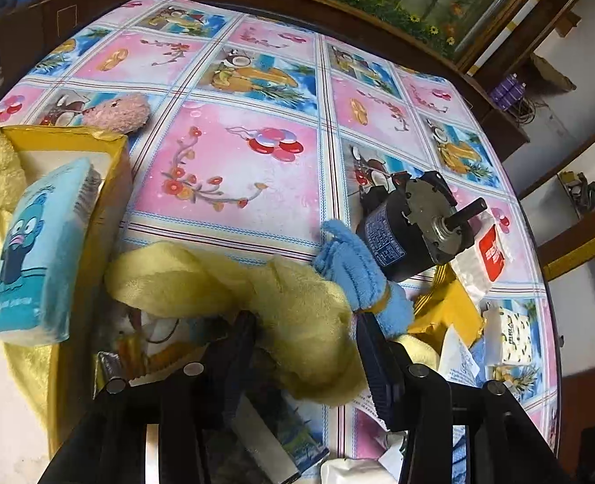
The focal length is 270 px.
please estimate depth for the spot at pixel column 465, row 403
I need it in inches. 2.3 inches.
Do you see a yellow towel anywhere? Yes or no? Yes.
